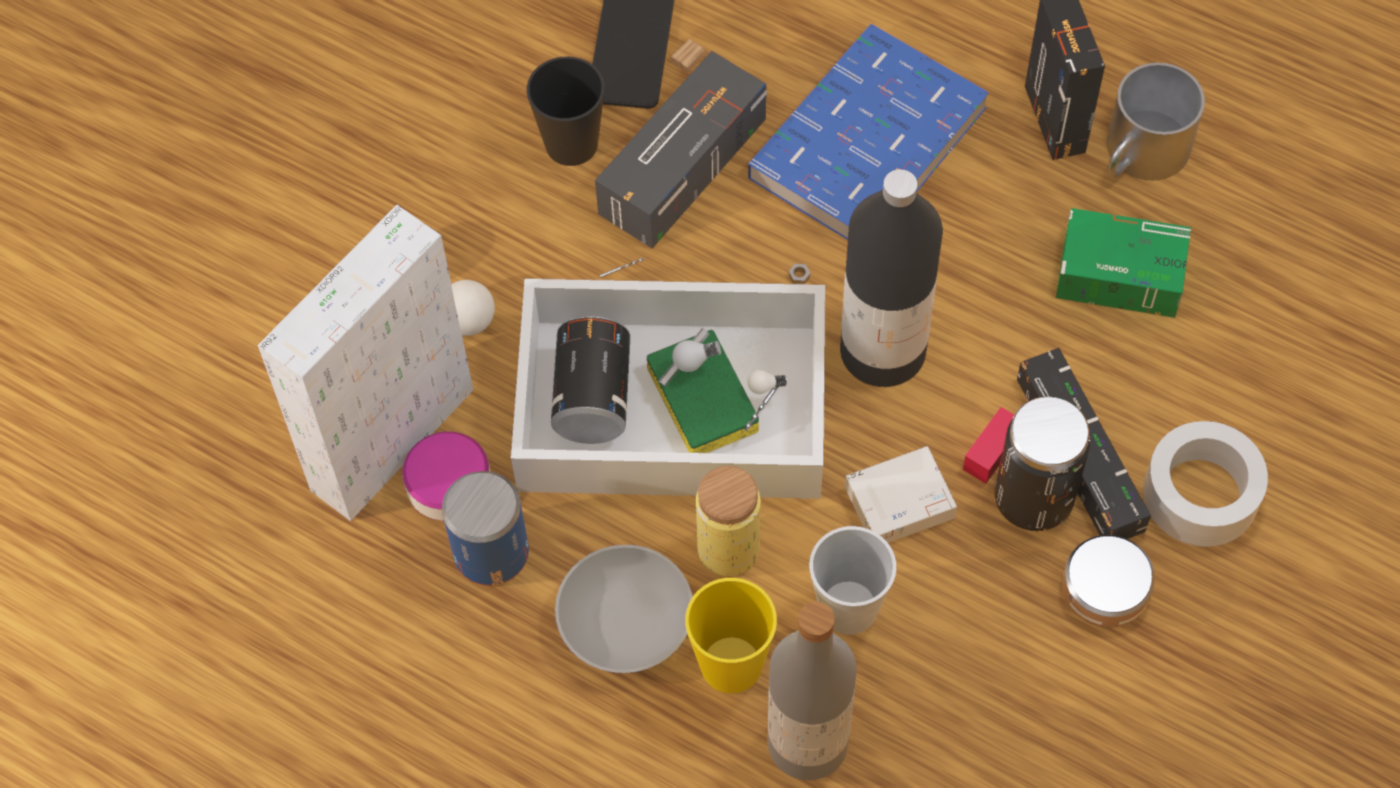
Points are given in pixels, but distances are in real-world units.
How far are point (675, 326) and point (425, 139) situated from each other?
35.6cm

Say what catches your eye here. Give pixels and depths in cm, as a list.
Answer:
- bulb (765, 381): 241.4 cm
- cup (731, 632): 233.7 cm

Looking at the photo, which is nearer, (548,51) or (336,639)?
(336,639)

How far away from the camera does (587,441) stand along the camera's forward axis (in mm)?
2437

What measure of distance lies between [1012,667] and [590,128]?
0.707m

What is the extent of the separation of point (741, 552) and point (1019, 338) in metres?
0.391

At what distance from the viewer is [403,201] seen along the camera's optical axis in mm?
2586

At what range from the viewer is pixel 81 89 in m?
2.659

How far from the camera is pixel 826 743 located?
220.0 centimetres

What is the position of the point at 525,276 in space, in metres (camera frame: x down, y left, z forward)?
(-0.122, 0.181, 2.541)

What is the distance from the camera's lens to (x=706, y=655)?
2.222 meters

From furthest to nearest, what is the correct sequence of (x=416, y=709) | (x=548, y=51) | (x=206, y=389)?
(x=548, y=51)
(x=206, y=389)
(x=416, y=709)

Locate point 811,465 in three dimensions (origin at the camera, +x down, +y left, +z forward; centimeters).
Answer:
(6.9, -10.7, 235.2)

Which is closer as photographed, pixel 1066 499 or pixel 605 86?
pixel 1066 499

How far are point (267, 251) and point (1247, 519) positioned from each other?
1035 millimetres

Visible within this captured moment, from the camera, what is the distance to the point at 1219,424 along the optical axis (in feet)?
7.855

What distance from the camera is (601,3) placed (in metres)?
2.702

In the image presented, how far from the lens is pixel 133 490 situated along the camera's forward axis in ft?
7.982
